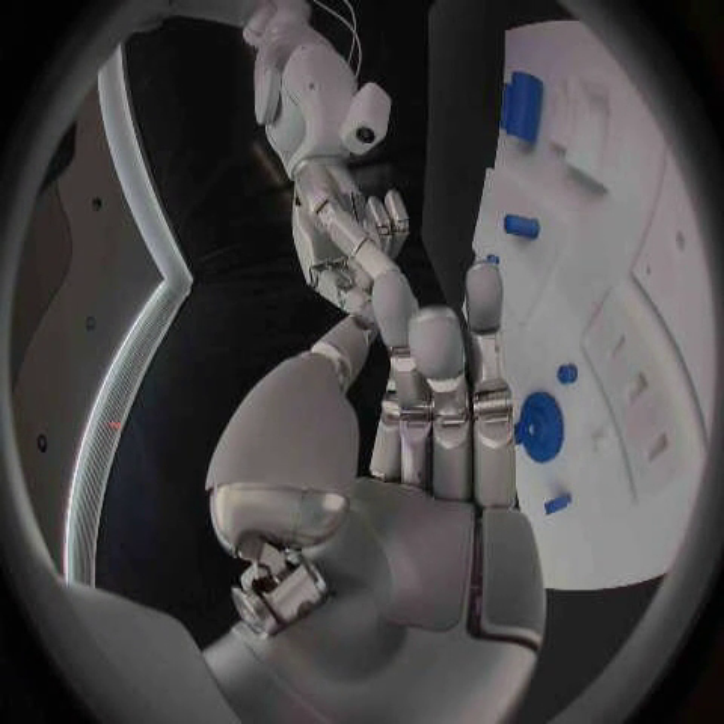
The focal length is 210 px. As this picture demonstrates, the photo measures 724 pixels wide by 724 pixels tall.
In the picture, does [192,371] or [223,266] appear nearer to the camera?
[192,371]

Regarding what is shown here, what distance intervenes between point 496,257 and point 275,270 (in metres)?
1.337

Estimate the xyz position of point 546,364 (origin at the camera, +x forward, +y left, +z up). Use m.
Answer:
(0.160, -0.187, -0.003)

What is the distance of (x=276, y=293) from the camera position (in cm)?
111.6

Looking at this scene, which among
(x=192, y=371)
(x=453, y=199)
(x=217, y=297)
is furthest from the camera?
(x=217, y=297)

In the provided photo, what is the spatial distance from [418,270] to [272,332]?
839 mm

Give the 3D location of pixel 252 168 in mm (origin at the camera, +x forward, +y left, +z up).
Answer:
(842, 619, 855)

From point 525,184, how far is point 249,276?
148.9 centimetres

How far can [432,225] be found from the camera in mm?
531

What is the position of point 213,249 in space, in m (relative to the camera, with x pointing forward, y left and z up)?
(1.182, 1.112, 0.657)

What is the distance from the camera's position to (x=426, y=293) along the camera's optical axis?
3.317 feet

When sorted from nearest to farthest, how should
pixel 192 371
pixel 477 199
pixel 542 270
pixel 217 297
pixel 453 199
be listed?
pixel 542 270
pixel 477 199
pixel 453 199
pixel 192 371
pixel 217 297

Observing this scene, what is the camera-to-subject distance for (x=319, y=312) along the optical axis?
100.0 centimetres

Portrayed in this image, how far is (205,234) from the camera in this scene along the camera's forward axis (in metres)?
1.085

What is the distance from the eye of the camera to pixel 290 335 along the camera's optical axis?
933 mm

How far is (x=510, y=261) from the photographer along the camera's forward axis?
0.192m

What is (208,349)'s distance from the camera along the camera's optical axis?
3.007 ft

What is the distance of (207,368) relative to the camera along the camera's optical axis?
834 millimetres

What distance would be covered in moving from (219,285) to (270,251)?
42.9 cm

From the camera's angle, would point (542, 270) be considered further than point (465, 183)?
No

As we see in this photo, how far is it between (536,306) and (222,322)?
1.325 metres

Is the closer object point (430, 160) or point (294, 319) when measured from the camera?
point (430, 160)

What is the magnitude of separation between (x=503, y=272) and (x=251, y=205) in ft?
4.695
